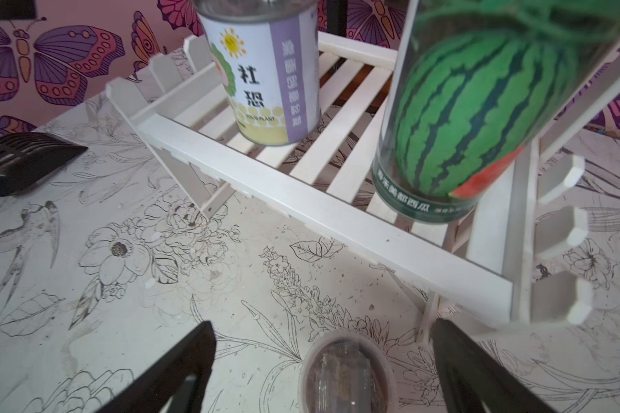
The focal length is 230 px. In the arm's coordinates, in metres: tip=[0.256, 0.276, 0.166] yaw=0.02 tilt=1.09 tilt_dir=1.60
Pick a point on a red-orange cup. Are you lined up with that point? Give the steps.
Red-orange cup: pixel (345, 372)
Spot straight below the gripper: (327, 357)
Error right in the image: about 0.013 m
Error up in the image: about -0.008 m
Image right, in the arm's axes = (cos(yaw), sin(yaw)) = (cos(0.02), sin(0.02)) = (1.000, 0.020)
Image up, in the arm's axes = (-sin(yaw), cos(yaw)) = (-0.020, 1.000)
Move = error right * image right + error up * image up = 0.013 * (1.000, 0.020) + (-0.008) * (-0.020, 1.000) = (0.013, -0.008) m
Goal = tip + move = (0.256, 0.276) + (0.013, -0.008) = (0.269, 0.268) m
Distance to move = sqrt(0.013^2 + (-0.008)^2) = 0.015 m
Lined up (within 0.02 m)? 0.015 < 0.02, so yes
